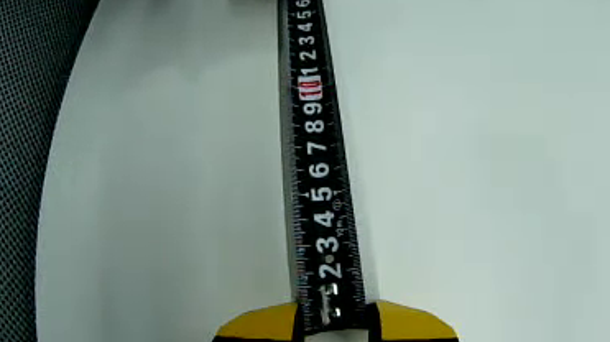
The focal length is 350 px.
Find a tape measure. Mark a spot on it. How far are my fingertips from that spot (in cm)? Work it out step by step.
Where the fingertips would meet: at (347, 288), depth ≈ 12.5 cm
Tape measure: at (321, 219), depth ≈ 11.7 cm
Forward = object depth - fingertip depth = 11.7 - 12.5 = -0.8 cm
Right of the fingertips ≈ -0.9 cm
Down from the fingertips ≈ -3.1 cm
Straight-line distance = √(forward² + right² + down²) = √((-0.8)² + (-0.9)² + (-3.1)²) = 3.3 cm
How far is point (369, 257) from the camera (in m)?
0.132
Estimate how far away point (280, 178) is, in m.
0.147
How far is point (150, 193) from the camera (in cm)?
14.5
